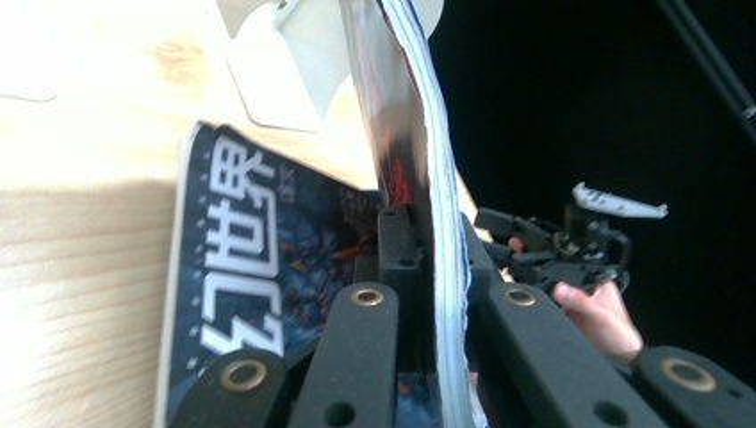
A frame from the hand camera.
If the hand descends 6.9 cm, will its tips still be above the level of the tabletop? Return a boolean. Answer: True.
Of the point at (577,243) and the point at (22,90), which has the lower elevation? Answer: The point at (22,90).
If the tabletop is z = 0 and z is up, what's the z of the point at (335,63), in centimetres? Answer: 4.6 cm.
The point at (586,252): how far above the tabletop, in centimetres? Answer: 14.0 cm.
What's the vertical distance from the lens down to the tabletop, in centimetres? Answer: 22.6 cm.
